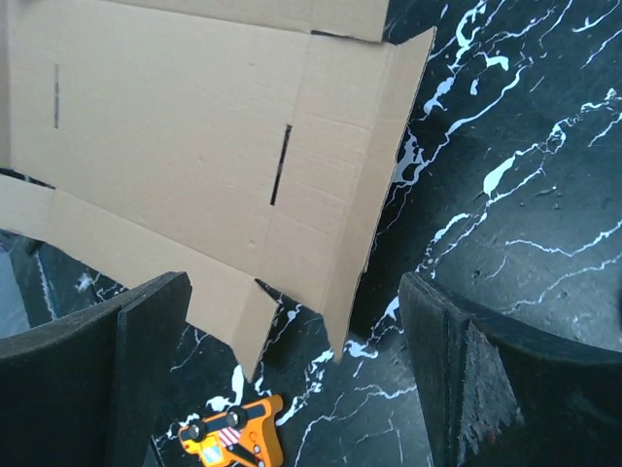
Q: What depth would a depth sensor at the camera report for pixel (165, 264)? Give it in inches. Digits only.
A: 13
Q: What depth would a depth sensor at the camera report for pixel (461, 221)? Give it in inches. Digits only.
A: 9
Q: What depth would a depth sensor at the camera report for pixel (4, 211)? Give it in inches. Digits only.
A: 18
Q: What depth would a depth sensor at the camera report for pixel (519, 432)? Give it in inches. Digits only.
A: 3
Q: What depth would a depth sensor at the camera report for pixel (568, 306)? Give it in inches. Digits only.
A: 8
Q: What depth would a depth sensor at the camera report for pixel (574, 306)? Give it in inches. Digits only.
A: 8
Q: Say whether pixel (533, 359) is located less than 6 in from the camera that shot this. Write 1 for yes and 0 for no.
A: 1
